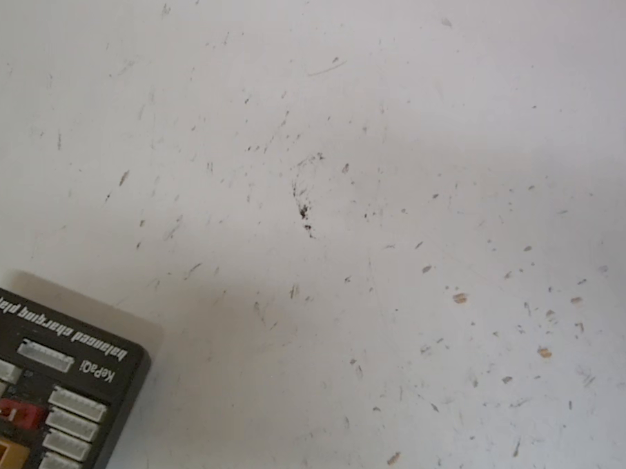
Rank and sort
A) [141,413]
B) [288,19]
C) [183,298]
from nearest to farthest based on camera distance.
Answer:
[141,413]
[183,298]
[288,19]

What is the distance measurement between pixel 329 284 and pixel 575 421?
0.419 feet

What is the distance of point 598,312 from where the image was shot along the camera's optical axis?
0.236m

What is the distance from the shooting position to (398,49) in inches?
11.24

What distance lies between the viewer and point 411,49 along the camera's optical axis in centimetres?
28.7

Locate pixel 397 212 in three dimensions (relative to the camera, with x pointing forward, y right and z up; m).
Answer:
(0.242, 0.042, 0.009)

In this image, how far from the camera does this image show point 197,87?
0.829ft

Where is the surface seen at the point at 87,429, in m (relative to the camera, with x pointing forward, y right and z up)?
(0.163, -0.086, -0.069)

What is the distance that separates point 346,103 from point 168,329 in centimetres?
14.8

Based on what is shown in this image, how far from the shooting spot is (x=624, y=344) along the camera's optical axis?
9.12 inches

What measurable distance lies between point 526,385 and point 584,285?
62 mm

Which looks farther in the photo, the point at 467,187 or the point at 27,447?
the point at 467,187

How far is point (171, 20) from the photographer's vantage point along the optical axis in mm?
268

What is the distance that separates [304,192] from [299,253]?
0.031 m

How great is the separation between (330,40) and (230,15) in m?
0.058

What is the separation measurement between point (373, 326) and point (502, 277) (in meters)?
0.072

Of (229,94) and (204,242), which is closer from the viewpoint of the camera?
(204,242)

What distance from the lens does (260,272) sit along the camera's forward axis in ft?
0.712

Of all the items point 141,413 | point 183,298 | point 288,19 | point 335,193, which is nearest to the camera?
point 141,413

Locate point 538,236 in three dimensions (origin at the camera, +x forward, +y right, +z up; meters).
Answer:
(0.249, 0.116, -0.003)

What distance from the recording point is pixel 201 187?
0.754ft

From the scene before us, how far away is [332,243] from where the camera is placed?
0.229m

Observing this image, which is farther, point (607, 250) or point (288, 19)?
point (288, 19)
